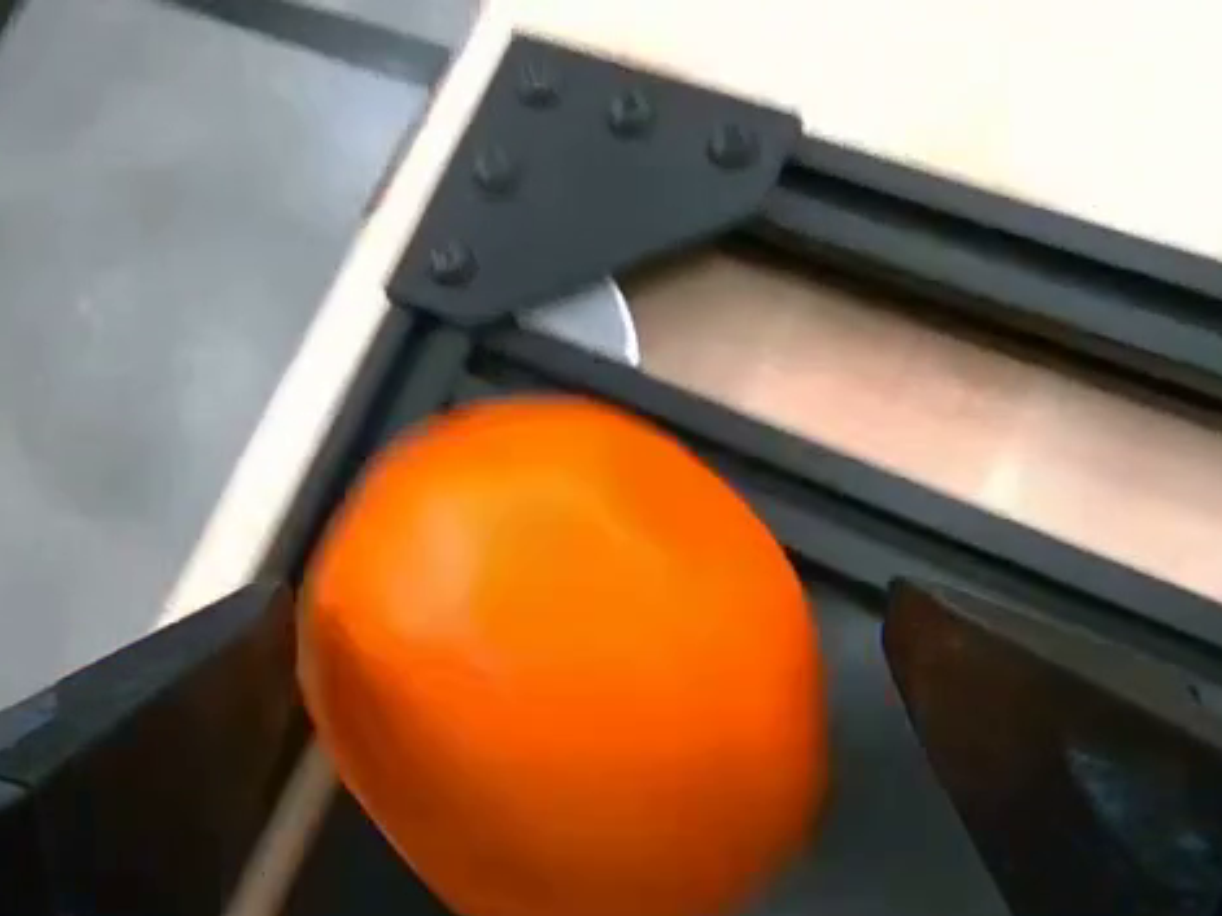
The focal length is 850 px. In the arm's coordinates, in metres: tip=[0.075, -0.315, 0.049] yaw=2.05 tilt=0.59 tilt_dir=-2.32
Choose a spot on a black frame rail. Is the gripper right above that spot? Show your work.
Black frame rail: at (821, 180)
Spot straight below the gripper: (607, 612)
Offset right in the image ≈ 0.037 m
Offset up in the image ≈ 0.084 m
Image right, in the arm's axes = (cos(yaw), sin(yaw)) = (cos(2.05), sin(2.05)) = (-0.461, 0.887)
Image up, in the arm's axes = (-sin(yaw), cos(yaw)) = (-0.887, -0.461)
Move = offset right × image right + offset up × image up = 0.037 × (-0.461, 0.887) + 0.084 × (-0.887, -0.461) = (-0.092, -0.006) m
Target = tip + move = (0.075, -0.315) + (-0.092, -0.006) = (-0.017, -0.321) m
Length of the move = √((-0.092)² + (-0.006)²) = 0.092 m
Lined up (within 0.02 m)? 0.092 ≥ 0.02, so no
